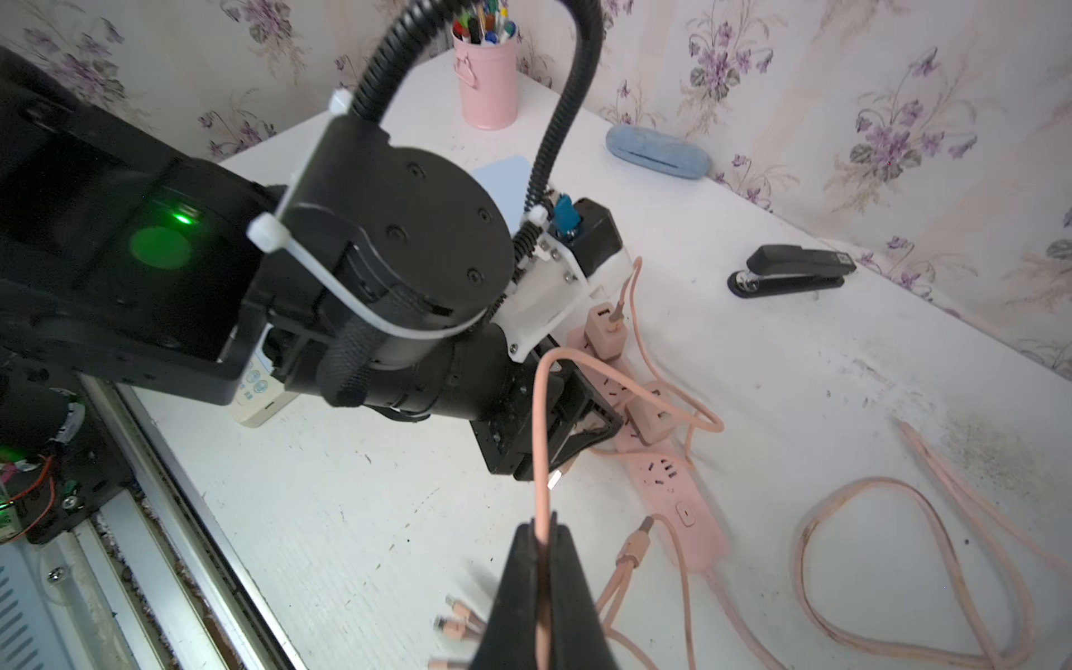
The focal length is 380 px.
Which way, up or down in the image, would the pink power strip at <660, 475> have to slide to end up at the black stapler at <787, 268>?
Up
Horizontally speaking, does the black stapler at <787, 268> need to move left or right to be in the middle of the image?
Left
